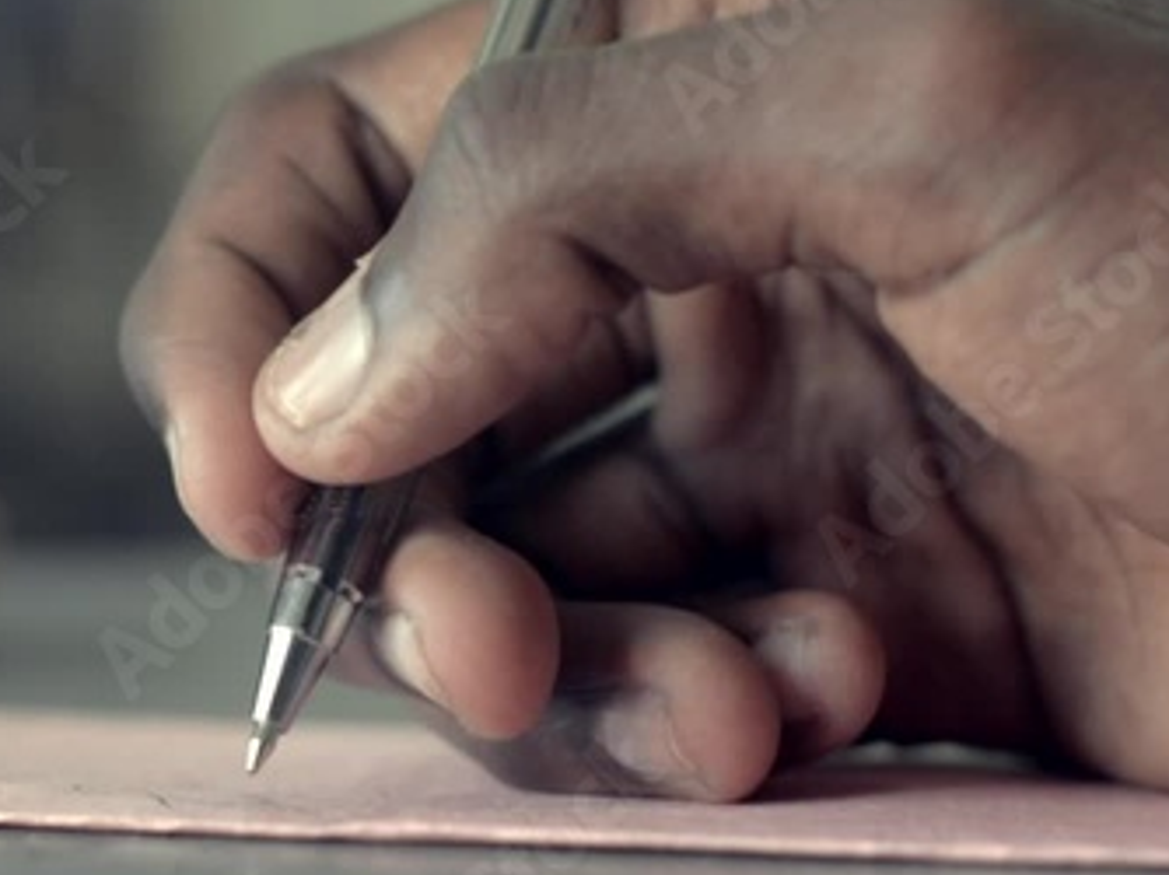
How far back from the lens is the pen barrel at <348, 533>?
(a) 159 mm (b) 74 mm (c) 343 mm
(c)
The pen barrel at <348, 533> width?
10 mm
